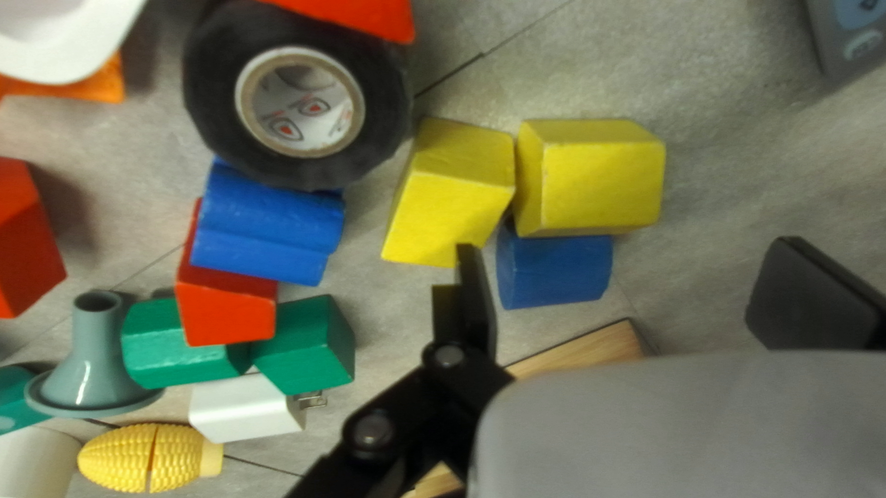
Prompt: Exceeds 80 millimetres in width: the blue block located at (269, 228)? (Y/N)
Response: N

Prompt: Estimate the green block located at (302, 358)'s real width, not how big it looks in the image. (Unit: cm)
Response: Approximately 5 centimetres

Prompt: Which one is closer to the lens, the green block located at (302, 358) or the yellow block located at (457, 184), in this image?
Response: The yellow block

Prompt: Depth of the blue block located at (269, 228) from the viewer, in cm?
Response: Approximately 15 centimetres

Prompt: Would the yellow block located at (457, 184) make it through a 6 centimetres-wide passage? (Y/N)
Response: Y

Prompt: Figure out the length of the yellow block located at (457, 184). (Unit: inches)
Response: Approximately 2 inches

